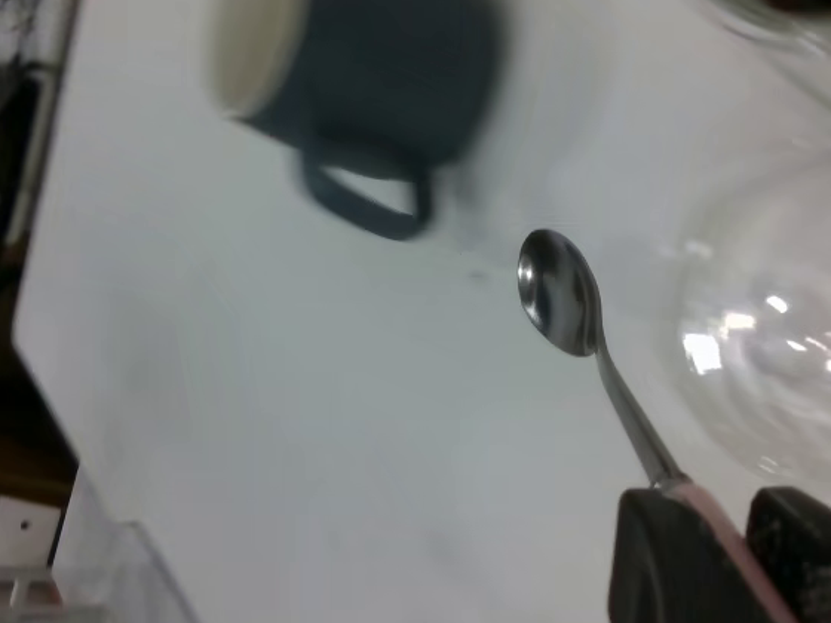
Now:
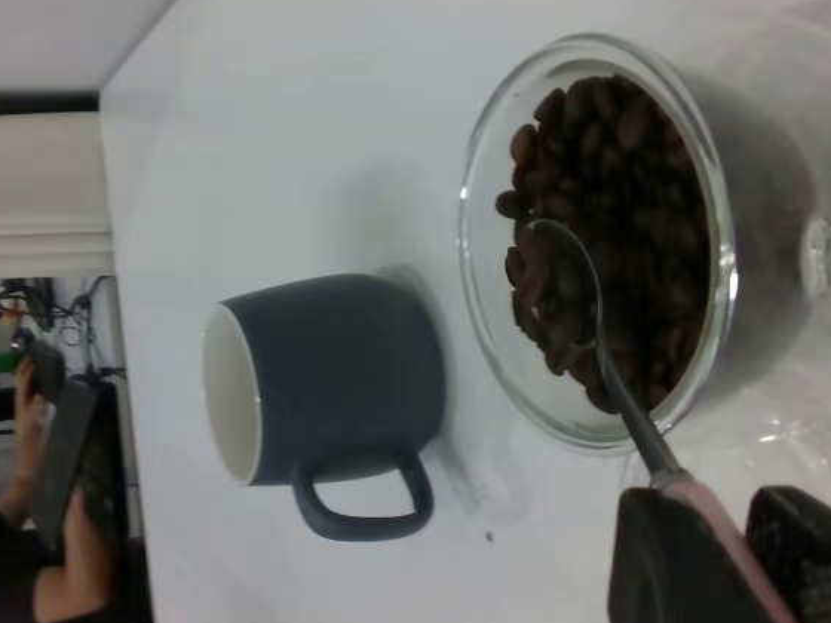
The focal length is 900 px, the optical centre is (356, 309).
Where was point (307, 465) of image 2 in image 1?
[318, 122]
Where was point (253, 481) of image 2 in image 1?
[251, 114]
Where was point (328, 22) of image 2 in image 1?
out of view
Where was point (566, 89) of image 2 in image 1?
out of view
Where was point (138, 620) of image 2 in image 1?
out of view
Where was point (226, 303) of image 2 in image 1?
out of view
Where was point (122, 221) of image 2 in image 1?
out of view
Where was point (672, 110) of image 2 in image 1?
out of view
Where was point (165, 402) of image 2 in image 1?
[109, 91]
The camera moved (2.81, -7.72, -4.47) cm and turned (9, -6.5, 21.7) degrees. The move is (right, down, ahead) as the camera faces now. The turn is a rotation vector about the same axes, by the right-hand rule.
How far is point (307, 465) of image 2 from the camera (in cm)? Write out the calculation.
In image 1: (318, 122)
Lens distortion: small
With the camera's turn undone = (318, 122) rotated by (-9, 6.5, -21.7) degrees = (379, 271)
Shift in y = 271 - 465 = -194 px
Pixels from centre = 271 - 309 = -38 px
Depth = (focal length * move down - pixels from centre * move ahead) / shift = (900 * (-7.72) - (-38) * (-4.47)) / (-194) = (-6948 - 169.86) / (-194) = -7117.86 / (-194) = 36.7 cm
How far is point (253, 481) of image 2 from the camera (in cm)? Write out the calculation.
In image 1: (251, 114)
Lens distortion: small
With the camera's turn undone = (251, 114) rotated by (-9, 6.5, -21.7) degrees = (316, 288)
Shift in y = 288 - 481 = -193 px
Pixels from centre = 288 - 309 = -21 px
Depth = (focal length * move down - pixels from centre * move ahead) / shift = (900 * (-7.72) - (-21) * (-4.47)) / (-193) = (-6948 - 93.87) / (-193) = -7041.87 / (-193) = 36.5 cm
